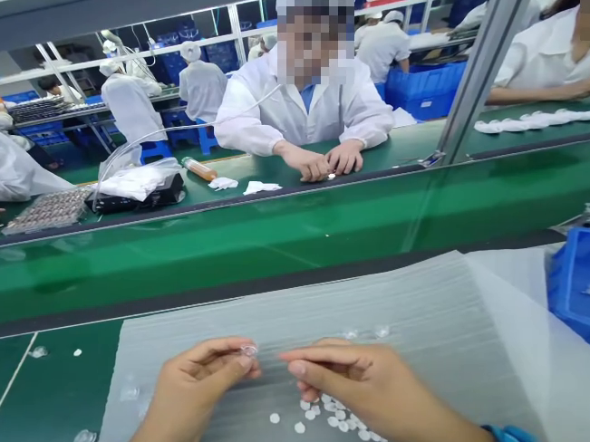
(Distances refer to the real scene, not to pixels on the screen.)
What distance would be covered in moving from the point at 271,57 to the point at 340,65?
9.50 inches

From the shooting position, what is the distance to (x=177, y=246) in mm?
822

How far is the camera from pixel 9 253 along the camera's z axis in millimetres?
932

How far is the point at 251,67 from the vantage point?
35.16 inches

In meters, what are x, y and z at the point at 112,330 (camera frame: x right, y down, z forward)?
(-0.273, 0.219, 0.371)

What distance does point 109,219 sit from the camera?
0.699 meters

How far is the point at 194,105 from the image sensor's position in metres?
2.781

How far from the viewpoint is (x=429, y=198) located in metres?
0.899

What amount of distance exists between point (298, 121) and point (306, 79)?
0.159 meters

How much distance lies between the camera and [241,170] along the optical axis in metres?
0.889

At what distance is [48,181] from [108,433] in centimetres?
116.7

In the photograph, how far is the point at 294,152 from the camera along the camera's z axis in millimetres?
729

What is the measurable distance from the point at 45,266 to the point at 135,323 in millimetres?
858

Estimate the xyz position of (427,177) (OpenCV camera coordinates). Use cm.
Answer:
(33.9, -15.2, 85.0)

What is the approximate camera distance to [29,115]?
263.0 centimetres

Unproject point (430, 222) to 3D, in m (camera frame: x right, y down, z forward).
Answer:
(0.391, 0.010, 0.942)
